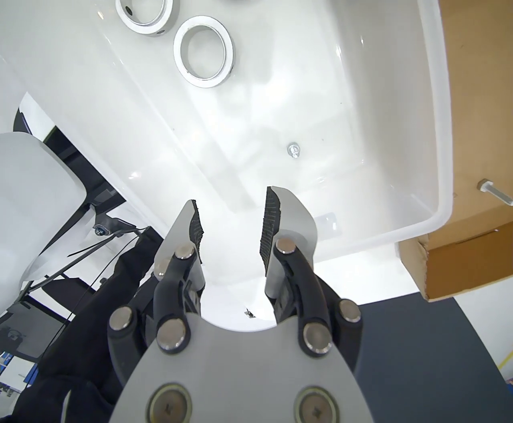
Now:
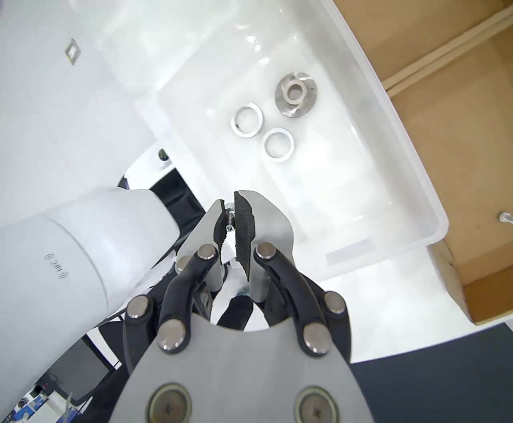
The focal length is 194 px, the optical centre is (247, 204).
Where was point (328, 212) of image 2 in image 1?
[282, 171]
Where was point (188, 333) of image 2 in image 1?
on the gripper
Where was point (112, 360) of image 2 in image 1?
[64, 313]
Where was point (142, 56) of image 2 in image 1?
out of view
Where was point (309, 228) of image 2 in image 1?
[256, 191]
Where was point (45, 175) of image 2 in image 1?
out of view
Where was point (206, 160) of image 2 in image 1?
[85, 79]
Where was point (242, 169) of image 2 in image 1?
[149, 97]
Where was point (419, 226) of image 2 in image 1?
[403, 204]
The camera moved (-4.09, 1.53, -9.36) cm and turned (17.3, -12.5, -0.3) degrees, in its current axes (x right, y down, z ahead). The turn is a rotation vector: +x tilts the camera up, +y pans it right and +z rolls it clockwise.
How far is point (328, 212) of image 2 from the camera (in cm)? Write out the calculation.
Same point in image 1: (282, 171)
Lens distortion: small
Corrected for the turn = (282, 171) rotated by (-17.3, 12.5, 0.3) degrees = (328, 230)
Parallax in y = 230 - 212 = 18 px
Pixels from centre = 230 - 204 = 26 px
Depth = (focal length * move down - pixels from centre * move ahead) / parallax = (194 * 1.53 - 26 * (-9.36)) / 18 = (296.82 - (-243.36)) / 18 = 540.18 / 18 = 30.0 cm
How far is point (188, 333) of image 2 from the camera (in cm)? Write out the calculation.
Same point in image 1: it moves with the camera, so can't triangulate
Depth by eye: about 5.7 cm
